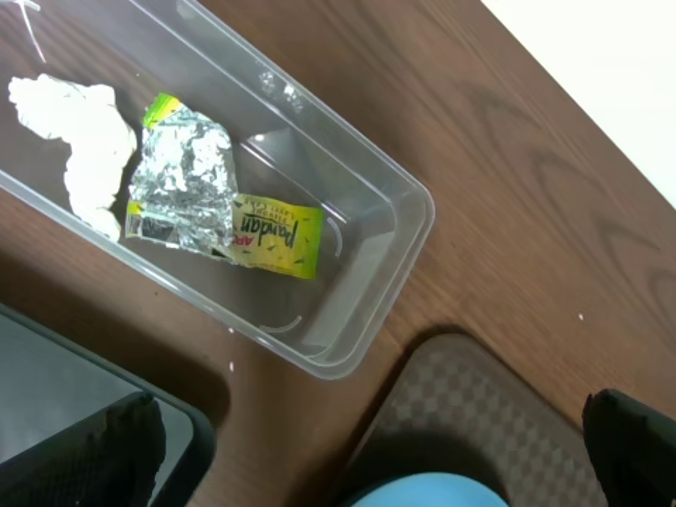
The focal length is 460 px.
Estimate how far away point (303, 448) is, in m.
0.329
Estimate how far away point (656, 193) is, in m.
0.548
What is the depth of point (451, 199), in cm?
41.7
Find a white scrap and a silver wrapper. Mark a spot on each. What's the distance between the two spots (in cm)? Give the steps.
White scrap: at (65, 110), depth ≈ 27.1 cm
Silver wrapper: at (185, 176), depth ≈ 29.7 cm
Offset across the image ≈ 7.2 cm
Depth offset = 29.7 - 27.1 = 2.6 cm
Total distance = √(offset across the image² + depth offset²) = √(7.2² + 2.6²) = 7.7 cm
